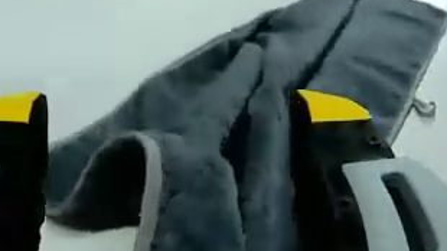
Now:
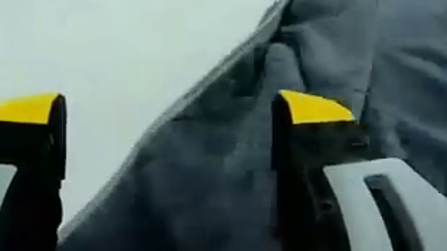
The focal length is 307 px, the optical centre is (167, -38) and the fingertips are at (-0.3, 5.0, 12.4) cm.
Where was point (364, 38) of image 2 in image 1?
[320, 48]
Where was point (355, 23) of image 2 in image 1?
[317, 38]
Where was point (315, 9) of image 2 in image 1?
[286, 24]
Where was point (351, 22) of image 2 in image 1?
[313, 37]
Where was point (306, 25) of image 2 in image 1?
[276, 35]
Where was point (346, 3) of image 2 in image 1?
[315, 23]
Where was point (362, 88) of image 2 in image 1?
[304, 82]
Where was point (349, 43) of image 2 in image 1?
[306, 51]
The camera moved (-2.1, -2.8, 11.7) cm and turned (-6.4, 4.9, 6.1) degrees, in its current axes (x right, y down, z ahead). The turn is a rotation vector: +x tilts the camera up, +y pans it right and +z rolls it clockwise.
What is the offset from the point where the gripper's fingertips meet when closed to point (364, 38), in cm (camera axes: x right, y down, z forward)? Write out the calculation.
In image 1: (320, 48)
Lens distortion: too large to triangulate
Estimated depth ≈ 23.3 cm
Right of the camera ≈ 18.1 cm
Down from the camera ≈ 7.0 cm
From the fingertips = (right, down, depth) − fingertips = (18.1, 7.0, 23.3) − (-0.3, 5.0, 12.4) = (18.4, 2.0, 10.9) cm
Would closing now pinch that exact spot? no
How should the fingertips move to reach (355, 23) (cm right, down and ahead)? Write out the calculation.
In image 1: (317, 38)
Lens distortion: too large to triangulate
Estimated depth ≈ 25.8 cm
Right of the camera ≈ 18.7 cm
Down from the camera ≈ 6.1 cm
From the fingertips = (right, down, depth) − fingertips = (18.7, 6.1, 25.8) − (-0.3, 5.0, 12.4) = (19.0, 1.1, 13.4) cm
Would closing now pinch that exact spot? no
